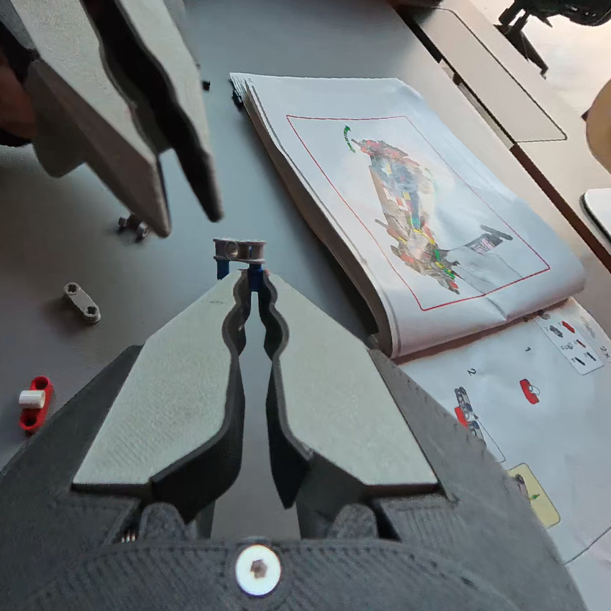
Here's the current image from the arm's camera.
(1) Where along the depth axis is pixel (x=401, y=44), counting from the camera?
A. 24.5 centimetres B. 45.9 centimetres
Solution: B
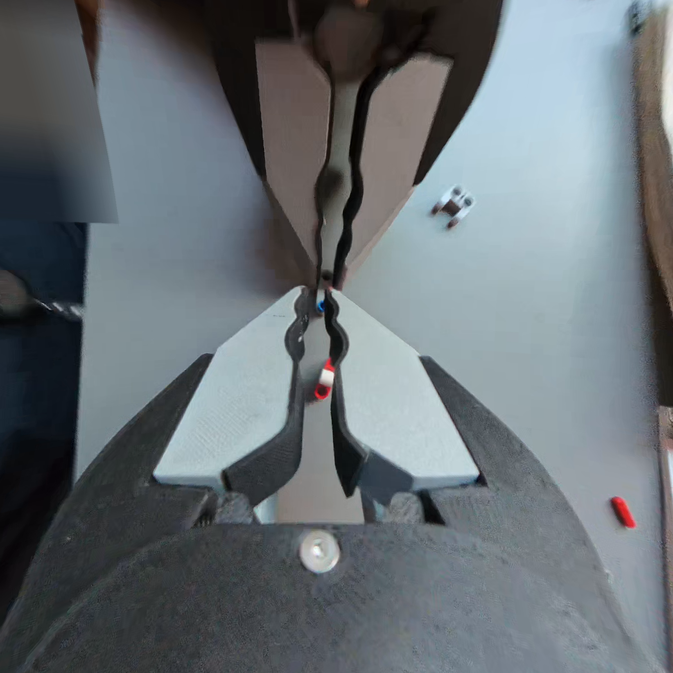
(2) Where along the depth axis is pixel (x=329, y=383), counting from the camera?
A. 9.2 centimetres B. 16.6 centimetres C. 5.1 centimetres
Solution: B
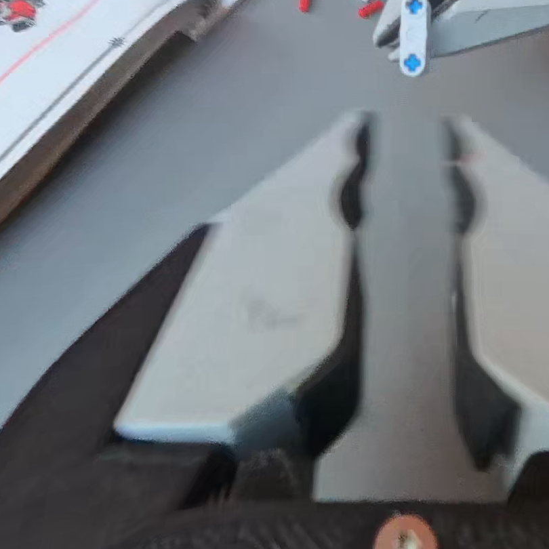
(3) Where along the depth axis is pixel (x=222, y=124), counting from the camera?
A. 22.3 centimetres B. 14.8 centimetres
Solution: A
